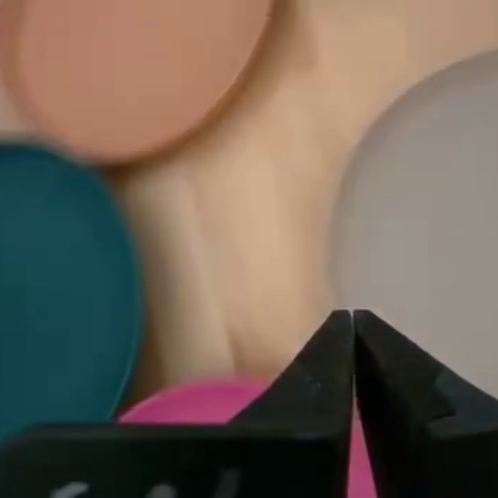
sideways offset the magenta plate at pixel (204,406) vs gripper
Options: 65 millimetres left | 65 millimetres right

65 millimetres left

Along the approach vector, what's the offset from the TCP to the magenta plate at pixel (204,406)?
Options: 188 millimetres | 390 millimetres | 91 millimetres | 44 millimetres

91 millimetres

